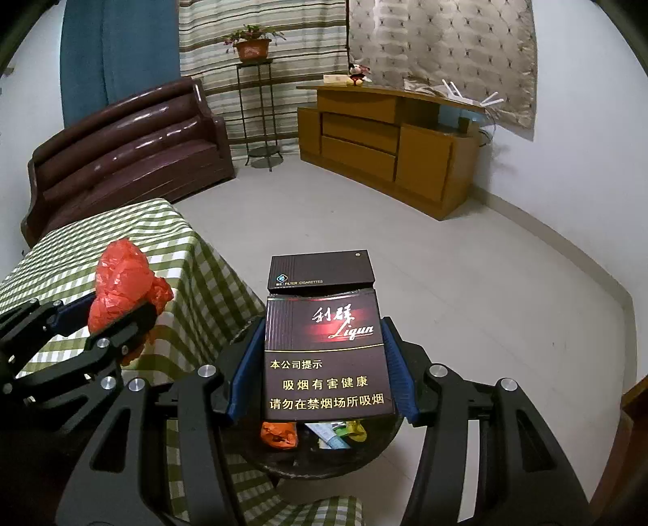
1. Answer this for the image: pixel (185,283) closer to the camera than pixel (529,214)?
yes
2. Which sits closer to the camera, pixel (512,305) or pixel (258,251), in this frame?
pixel (512,305)
3. Work out how far pixel (258,251) is from pixel (185,283).
919 mm
4. I'm wondering how far pixel (529,214) is from pixel (242,193).
1871 mm
5. What distance is pixel (242,193) from the camera at?
1560 mm
